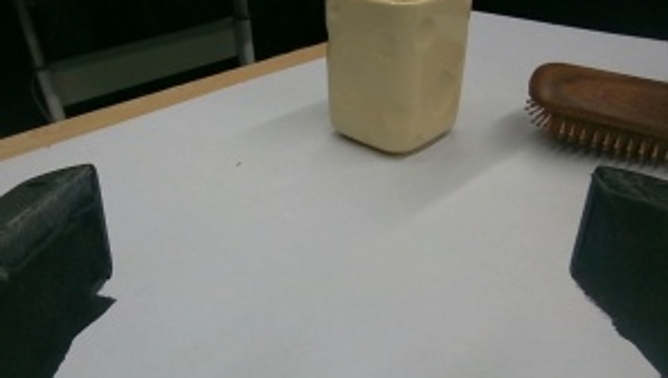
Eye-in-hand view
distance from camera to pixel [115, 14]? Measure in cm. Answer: 176.3 centimeters
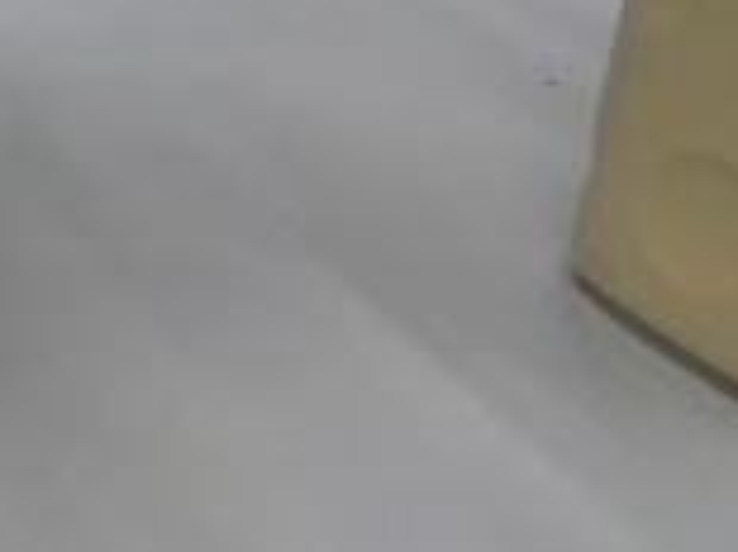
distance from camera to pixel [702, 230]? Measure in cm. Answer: 23.9 centimeters
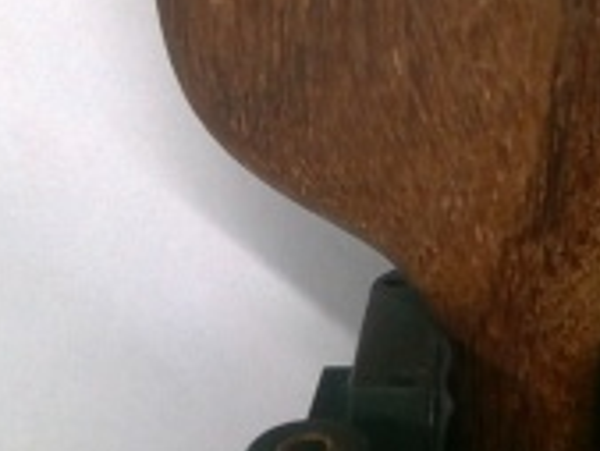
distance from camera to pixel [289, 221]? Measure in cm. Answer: 11.5 centimeters
